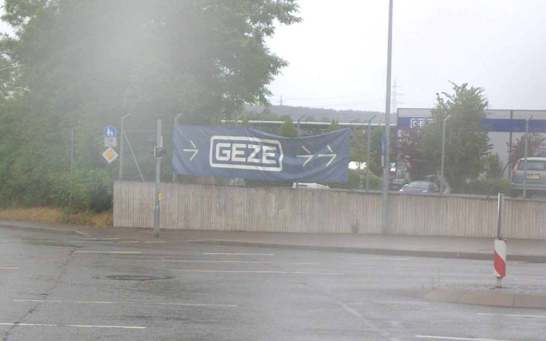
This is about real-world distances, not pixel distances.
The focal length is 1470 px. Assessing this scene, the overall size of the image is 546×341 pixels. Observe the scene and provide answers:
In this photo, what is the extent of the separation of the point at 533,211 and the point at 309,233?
6811mm

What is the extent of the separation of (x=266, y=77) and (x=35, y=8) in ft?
42.1

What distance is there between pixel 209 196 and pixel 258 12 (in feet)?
23.6

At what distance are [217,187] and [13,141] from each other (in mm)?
30940

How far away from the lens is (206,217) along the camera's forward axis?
44594mm

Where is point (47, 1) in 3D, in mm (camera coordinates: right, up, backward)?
(-8894, 6618, -58051)

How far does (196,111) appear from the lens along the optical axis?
4963 centimetres

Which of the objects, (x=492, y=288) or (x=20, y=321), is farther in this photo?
(x=492, y=288)

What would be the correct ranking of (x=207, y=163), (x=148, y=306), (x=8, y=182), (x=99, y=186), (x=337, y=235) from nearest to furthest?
(x=148, y=306)
(x=337, y=235)
(x=207, y=163)
(x=99, y=186)
(x=8, y=182)

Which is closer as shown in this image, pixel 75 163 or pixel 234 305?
pixel 234 305

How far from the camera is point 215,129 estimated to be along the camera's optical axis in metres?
44.5

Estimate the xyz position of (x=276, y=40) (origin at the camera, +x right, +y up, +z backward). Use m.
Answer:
(0.12, 4.56, -52.22)

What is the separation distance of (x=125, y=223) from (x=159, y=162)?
8.71 ft

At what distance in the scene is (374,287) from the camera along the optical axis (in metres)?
21.7

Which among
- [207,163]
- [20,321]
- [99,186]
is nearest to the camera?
[20,321]

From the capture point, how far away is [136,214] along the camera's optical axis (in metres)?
46.7

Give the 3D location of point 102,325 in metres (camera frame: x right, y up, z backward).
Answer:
(-1.79, -1.63, -15.50)

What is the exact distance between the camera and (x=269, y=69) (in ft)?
162

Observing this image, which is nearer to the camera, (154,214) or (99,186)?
(154,214)

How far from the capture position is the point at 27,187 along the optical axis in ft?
228

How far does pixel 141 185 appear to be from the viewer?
4649 centimetres

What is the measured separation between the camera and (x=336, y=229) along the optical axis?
41.1 metres

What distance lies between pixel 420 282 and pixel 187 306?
553cm
